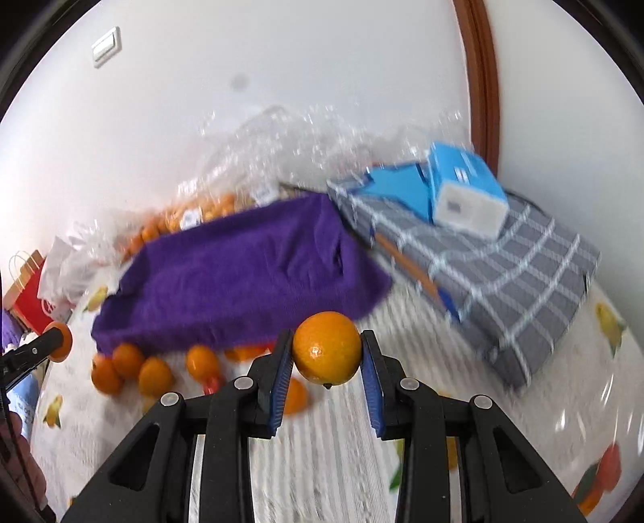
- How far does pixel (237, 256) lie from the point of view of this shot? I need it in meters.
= 0.320
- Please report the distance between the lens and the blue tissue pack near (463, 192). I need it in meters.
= 0.224
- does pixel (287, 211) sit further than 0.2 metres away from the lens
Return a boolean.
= true
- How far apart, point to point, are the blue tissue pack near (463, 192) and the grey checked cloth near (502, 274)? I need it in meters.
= 0.094
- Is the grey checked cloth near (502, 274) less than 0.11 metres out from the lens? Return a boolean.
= false
